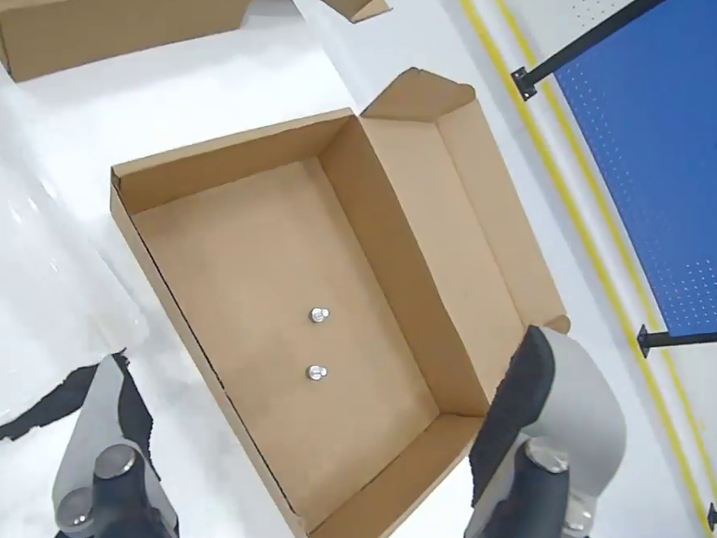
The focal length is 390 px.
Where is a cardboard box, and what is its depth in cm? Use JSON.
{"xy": [389, 216], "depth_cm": 37.0}
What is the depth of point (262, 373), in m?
0.339
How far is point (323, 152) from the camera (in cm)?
39.2
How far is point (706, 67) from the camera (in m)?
1.240
